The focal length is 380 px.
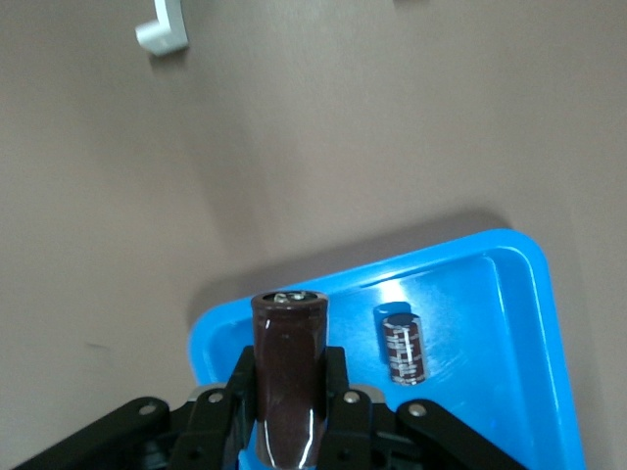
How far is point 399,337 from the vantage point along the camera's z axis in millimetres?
271

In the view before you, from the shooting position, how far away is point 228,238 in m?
0.286

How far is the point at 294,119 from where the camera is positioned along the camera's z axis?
10.80 inches

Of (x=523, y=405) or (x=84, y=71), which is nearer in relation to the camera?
(x=84, y=71)

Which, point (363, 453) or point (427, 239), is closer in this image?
point (363, 453)

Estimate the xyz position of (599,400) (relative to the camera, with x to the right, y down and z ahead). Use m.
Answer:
(0.237, 0.136, 0.316)

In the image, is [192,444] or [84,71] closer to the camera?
[192,444]

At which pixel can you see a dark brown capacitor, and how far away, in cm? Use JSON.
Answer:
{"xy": [289, 377], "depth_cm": 13.4}

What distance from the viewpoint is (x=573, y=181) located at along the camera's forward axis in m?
0.286

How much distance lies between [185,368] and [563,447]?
29.9 cm

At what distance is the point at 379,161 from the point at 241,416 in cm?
20.7

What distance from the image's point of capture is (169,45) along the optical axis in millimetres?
256

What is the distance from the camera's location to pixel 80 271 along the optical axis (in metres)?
0.287

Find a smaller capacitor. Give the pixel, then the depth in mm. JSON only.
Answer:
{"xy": [403, 348], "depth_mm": 271}

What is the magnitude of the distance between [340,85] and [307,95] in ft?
0.082

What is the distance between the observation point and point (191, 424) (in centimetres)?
10.3

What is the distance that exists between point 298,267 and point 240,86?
0.454 feet

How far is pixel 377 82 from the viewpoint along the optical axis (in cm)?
27.2

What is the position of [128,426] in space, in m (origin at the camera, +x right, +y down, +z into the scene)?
(-0.051, 0.051, 0.102)
